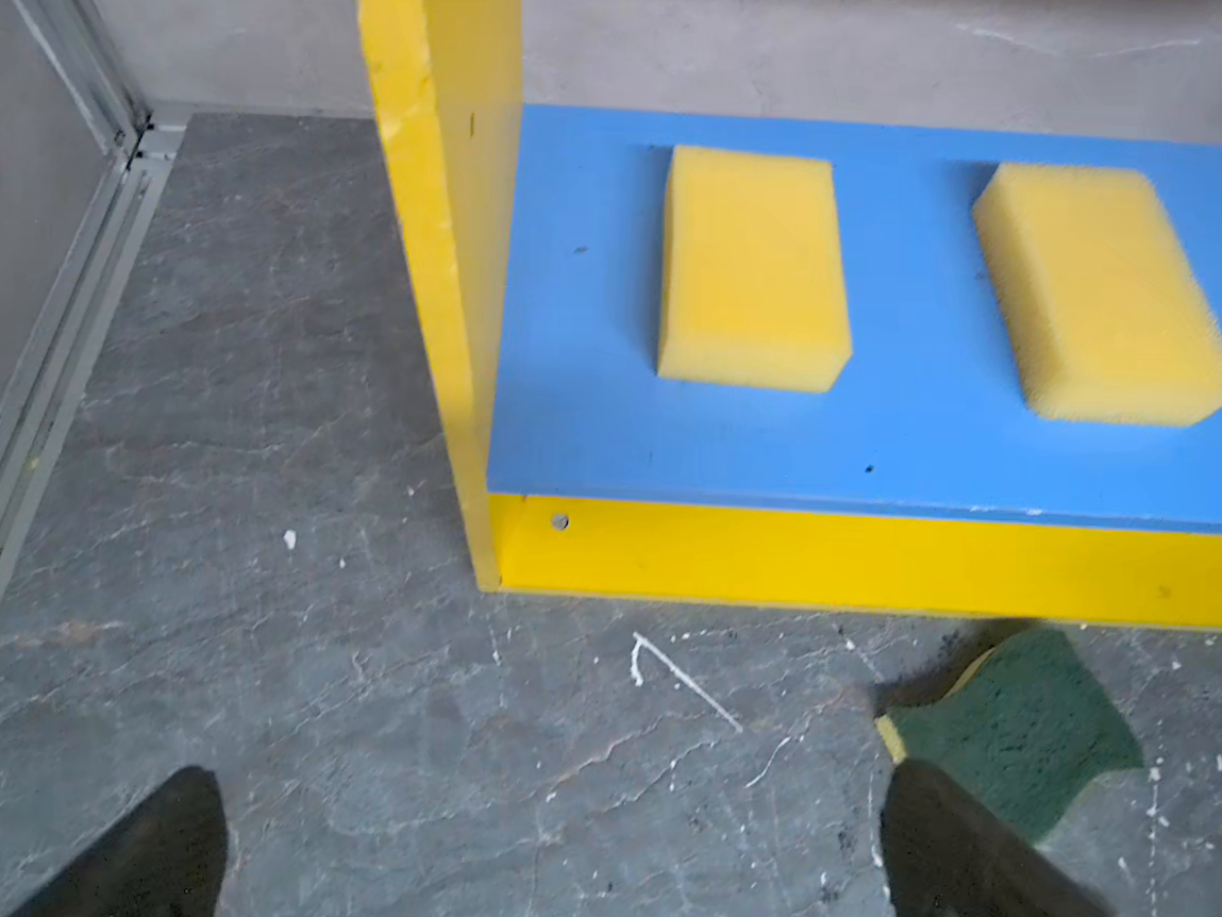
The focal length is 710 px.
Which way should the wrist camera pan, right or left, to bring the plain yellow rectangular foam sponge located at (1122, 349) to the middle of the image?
Right.
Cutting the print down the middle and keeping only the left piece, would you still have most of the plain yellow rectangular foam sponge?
No.
